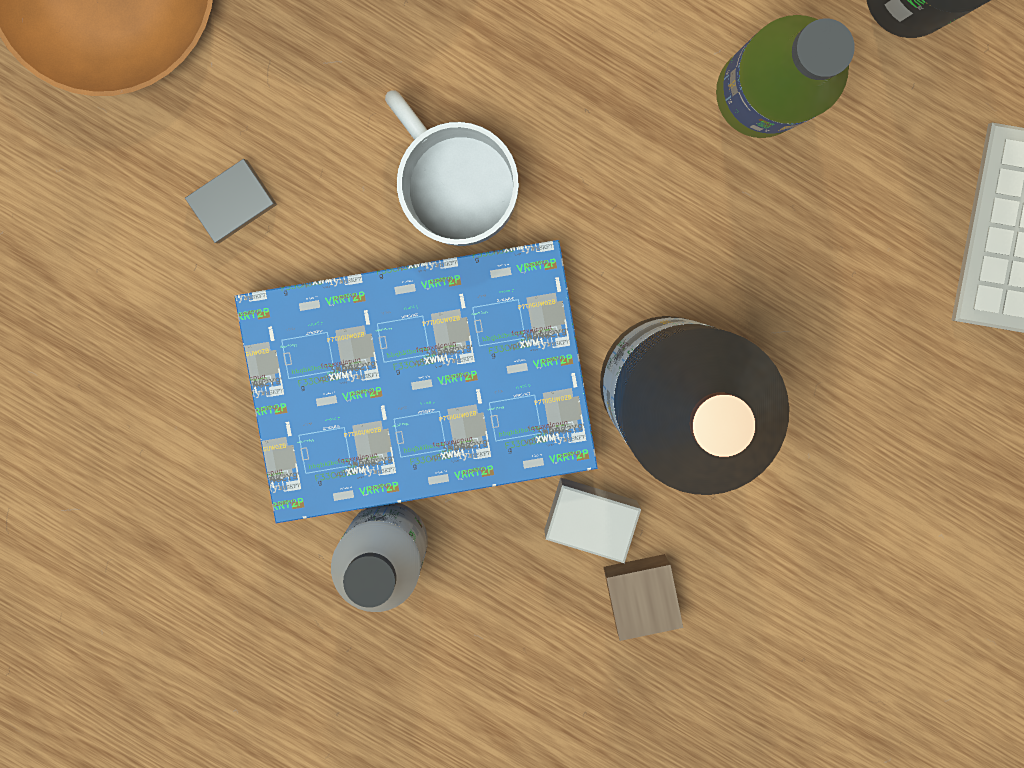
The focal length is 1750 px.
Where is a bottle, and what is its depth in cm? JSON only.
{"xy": [380, 557], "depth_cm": 101.2}
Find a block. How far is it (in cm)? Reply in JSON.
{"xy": [592, 520], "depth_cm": 111.2}
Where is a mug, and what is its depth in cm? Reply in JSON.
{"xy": [454, 179], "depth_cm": 113.8}
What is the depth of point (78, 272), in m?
1.146
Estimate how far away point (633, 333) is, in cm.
108.3
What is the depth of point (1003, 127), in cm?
112.6
